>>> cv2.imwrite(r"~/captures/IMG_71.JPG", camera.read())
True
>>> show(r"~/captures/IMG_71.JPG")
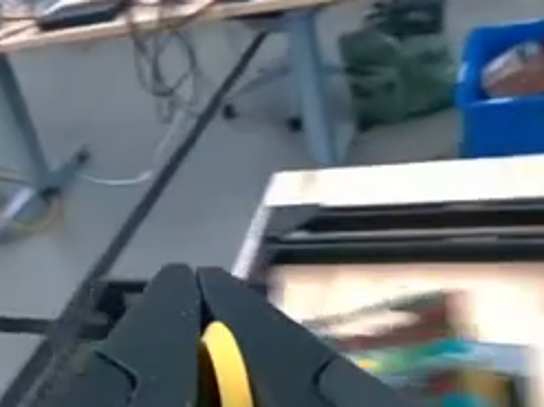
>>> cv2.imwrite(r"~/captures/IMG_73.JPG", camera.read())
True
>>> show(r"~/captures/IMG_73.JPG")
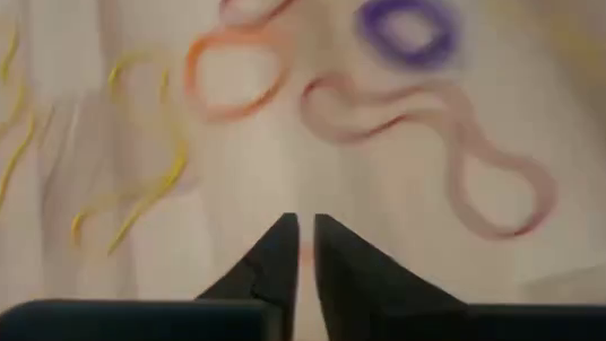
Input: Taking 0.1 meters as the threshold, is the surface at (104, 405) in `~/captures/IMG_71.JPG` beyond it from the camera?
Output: no
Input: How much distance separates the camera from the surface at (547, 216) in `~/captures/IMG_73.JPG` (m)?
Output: 0.18 meters
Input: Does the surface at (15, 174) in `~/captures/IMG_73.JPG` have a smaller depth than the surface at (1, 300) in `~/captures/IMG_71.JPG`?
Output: yes
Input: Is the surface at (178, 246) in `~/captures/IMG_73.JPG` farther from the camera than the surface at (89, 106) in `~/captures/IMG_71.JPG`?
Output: no
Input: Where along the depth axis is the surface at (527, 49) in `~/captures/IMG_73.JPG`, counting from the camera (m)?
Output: 0.21 meters
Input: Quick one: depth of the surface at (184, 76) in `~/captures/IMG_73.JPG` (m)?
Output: 0.21 meters
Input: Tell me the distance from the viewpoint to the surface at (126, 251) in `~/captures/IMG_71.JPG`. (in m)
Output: 2.39 meters
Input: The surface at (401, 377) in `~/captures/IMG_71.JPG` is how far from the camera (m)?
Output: 0.57 meters
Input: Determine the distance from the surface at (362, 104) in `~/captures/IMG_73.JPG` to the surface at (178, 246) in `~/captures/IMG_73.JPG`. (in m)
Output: 0.12 meters
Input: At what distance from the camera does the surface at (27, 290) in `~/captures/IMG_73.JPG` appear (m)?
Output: 0.18 meters
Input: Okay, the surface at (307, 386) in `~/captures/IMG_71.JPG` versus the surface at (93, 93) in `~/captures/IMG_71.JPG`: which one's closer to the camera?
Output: the surface at (307, 386) in `~/captures/IMG_71.JPG`
